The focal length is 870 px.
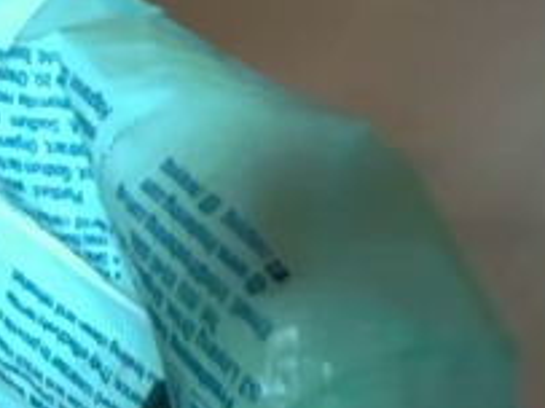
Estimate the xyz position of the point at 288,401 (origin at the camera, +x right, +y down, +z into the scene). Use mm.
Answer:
(1, 16, 74)

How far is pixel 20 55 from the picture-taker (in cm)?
10.4

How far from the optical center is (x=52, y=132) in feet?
0.334

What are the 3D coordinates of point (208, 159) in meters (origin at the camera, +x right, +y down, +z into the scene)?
(-0.006, -0.005, 0.087)

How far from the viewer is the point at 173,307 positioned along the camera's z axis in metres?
0.084

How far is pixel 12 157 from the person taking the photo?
0.351ft

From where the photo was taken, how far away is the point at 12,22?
107 mm

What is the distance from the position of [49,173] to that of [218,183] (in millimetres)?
28

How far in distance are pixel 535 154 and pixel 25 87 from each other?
314 mm

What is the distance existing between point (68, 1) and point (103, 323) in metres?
0.040

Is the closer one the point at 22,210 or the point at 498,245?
the point at 22,210

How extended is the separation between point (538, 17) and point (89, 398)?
1.072ft

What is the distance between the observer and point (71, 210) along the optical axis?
0.103 m

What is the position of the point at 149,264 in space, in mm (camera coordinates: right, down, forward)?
(-12, 6, 87)

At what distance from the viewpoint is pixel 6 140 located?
10.6 cm

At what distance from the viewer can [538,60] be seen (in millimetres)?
383

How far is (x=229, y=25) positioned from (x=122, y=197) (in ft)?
1.127

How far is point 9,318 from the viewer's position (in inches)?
4.62

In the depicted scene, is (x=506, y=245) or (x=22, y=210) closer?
(x=22, y=210)

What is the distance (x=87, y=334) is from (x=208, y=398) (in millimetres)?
33
